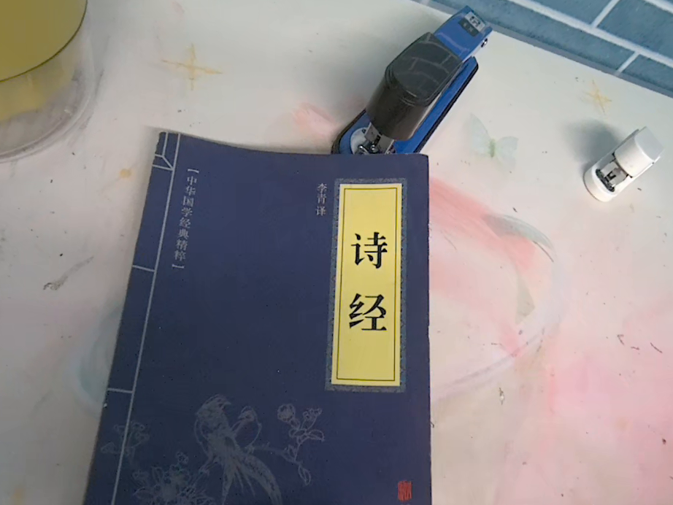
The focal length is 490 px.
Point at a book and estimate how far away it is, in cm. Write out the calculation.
Location: (255, 494)
Opposite edges: (110, 372), (428, 372)
Size in pixels = 428 - 110 = 318 px
True size: about 12.6 cm
Depth = focal length * true size / size in pixels = 490 * 12.6 / 318 = 19.4 cm
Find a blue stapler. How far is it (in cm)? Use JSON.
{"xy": [431, 71], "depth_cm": 24.7}
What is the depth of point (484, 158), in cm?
32.4
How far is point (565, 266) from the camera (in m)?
0.32
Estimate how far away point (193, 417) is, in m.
0.19
